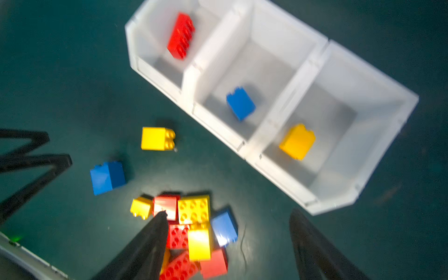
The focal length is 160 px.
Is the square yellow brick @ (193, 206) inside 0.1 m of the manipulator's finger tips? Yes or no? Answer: No
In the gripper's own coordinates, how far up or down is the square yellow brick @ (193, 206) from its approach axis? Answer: It's 12.4 cm down.
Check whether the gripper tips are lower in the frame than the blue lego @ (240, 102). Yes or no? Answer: Yes.
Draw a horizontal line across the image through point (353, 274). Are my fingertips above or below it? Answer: In the image, the fingertips are above point (353, 274).
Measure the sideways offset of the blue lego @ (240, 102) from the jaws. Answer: Just about 2.6 cm right.
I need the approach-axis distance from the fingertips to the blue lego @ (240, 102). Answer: Approximately 18.5 cm.
